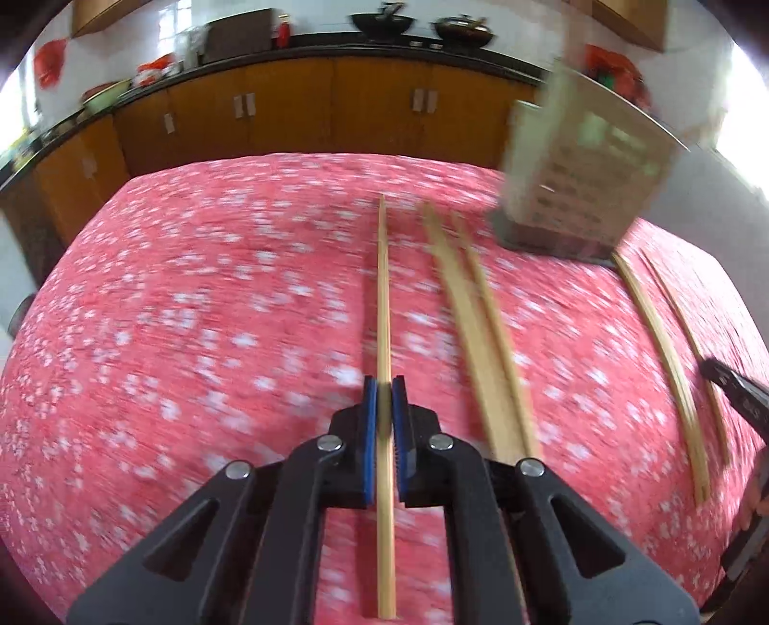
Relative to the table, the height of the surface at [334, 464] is 0.047 meters.
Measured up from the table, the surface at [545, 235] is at 0.017 meters.
